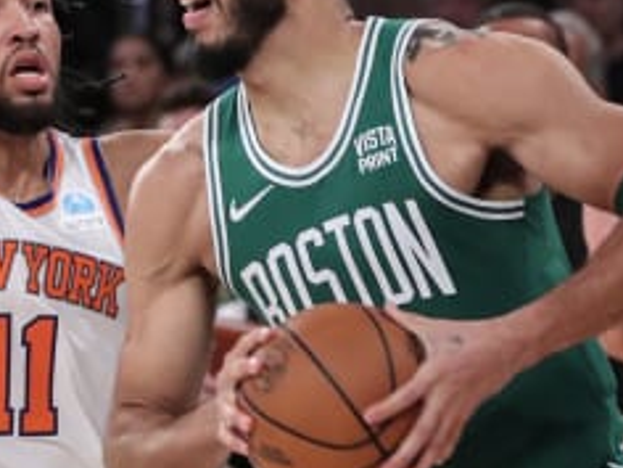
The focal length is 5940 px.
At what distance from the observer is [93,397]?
11485 millimetres

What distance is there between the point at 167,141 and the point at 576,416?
6.16ft

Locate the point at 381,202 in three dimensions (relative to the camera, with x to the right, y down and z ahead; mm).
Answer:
(116, -53, 9903)

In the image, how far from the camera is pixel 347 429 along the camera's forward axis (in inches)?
364

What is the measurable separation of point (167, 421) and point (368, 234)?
1.72ft

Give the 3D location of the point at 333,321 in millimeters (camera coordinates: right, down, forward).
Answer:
(35, 137, 9361)

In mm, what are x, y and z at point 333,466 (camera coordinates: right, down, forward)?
(35, 364, 9312)

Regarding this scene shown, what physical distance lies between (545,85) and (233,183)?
2.42 ft

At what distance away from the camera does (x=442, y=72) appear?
9.91 m

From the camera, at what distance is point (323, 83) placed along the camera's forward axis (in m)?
10.2

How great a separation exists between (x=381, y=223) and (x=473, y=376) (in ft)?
2.66

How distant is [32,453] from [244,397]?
76.8 inches

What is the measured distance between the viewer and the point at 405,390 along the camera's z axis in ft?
29.8

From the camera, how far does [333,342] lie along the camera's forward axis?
9.31 m

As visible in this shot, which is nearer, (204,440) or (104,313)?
(204,440)

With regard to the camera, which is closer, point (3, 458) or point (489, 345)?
point (489, 345)

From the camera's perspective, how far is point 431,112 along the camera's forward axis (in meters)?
9.91

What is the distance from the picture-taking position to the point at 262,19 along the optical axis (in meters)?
10.3

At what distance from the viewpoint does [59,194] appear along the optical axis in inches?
465

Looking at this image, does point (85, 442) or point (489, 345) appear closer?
point (489, 345)

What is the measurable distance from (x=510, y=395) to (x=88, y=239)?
1884mm
